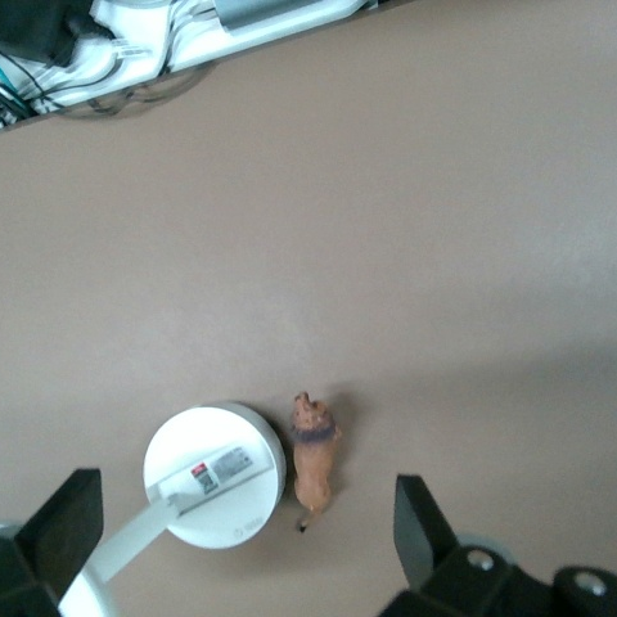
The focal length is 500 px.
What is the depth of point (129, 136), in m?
0.47
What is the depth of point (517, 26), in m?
0.41
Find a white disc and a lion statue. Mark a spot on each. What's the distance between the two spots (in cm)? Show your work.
White disc: at (215, 477), depth ≈ 42.4 cm
Lion statue: at (315, 464), depth ≈ 37.9 cm
Offset in the image plane ≈ 8.6 cm
Depth offset = 42.4 − 37.9 = 4.5 cm
Total distance = √(offset in the image plane² + depth offset²) = √(8.6² + 4.5²) = 9.7 cm
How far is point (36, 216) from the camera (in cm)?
48.6
